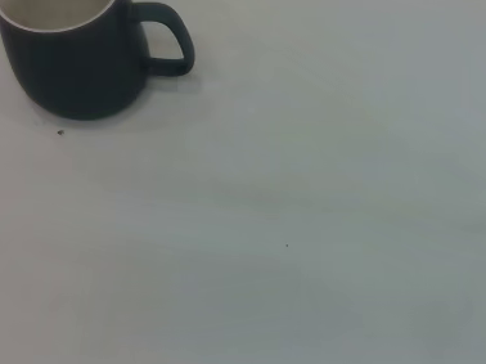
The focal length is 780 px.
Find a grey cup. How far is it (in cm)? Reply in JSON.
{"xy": [70, 39], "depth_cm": 50.1}
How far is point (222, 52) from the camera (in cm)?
61.1
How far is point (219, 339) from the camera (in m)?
0.499
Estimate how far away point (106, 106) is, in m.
0.566
